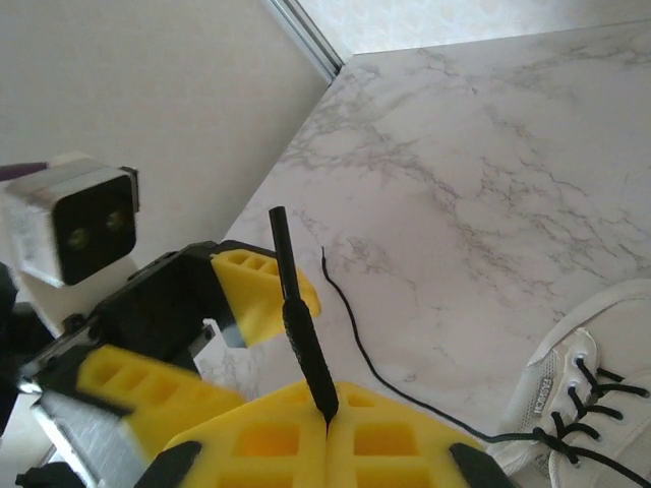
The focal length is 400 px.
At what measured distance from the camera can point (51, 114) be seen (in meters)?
0.58

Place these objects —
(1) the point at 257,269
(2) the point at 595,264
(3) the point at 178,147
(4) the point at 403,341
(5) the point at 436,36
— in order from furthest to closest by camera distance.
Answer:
(3) the point at 178,147 > (5) the point at 436,36 > (4) the point at 403,341 > (2) the point at 595,264 > (1) the point at 257,269

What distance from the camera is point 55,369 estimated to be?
0.476 ft

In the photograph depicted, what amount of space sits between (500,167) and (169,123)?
541 mm

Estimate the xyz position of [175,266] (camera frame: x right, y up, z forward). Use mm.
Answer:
(-80, -10, 215)

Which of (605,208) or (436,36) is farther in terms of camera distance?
(436,36)

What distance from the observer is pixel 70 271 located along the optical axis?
0.16 metres

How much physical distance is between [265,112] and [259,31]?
14.4 centimetres

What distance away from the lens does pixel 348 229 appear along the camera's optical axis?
525 mm

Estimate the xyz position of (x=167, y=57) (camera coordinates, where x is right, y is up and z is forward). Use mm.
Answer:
(-260, 314, 655)

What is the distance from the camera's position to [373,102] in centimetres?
63.8

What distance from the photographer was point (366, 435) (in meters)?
0.07

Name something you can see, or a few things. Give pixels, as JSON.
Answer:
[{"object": "thin black lace", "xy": [355, 331]}]

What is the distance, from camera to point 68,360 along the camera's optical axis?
0.498ft

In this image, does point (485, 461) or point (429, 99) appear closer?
point (485, 461)

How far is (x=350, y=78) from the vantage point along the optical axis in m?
0.72

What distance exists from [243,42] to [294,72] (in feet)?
0.39

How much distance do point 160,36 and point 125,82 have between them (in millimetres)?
95
